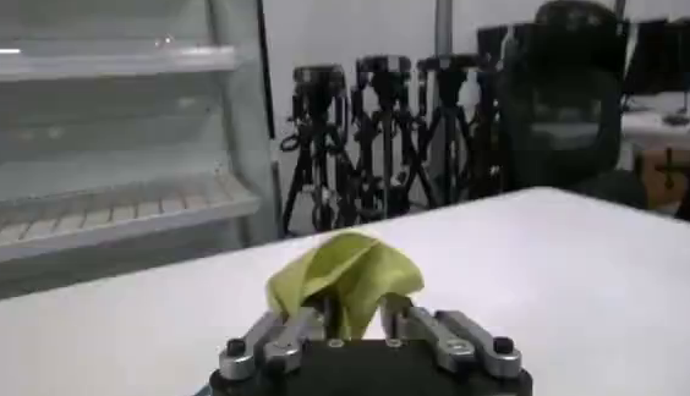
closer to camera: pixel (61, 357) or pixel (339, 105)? pixel (61, 357)
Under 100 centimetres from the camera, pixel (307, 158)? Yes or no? no
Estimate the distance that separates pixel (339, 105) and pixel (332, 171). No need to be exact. 21 centimetres
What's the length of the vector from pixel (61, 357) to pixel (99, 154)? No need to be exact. 100 centimetres
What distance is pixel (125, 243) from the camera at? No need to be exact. 126 centimetres
